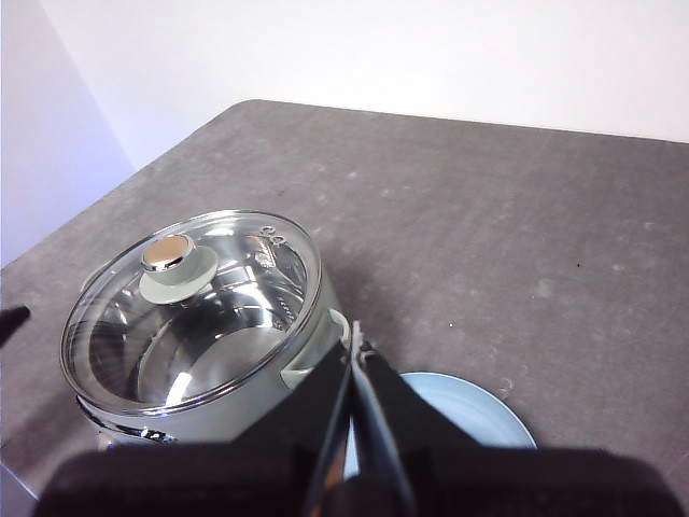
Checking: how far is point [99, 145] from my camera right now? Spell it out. One thousand five hundred nine millimetres
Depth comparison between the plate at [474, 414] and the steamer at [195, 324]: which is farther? The steamer
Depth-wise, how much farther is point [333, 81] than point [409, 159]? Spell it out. One hundred sixty-three millimetres
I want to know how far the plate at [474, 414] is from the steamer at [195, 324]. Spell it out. Three hundred one millimetres
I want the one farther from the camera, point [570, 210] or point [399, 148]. Point [399, 148]
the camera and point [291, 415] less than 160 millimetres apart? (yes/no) Yes
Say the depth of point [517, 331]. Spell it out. Five hundred seven millimetres
